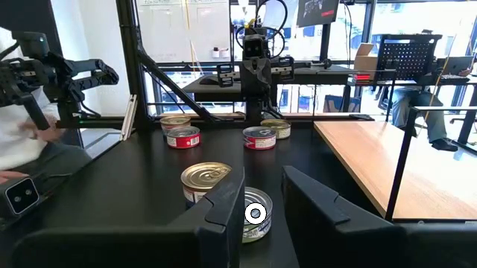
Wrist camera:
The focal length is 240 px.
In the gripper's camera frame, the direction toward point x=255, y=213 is down.
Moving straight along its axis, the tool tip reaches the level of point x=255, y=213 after 0.17m.
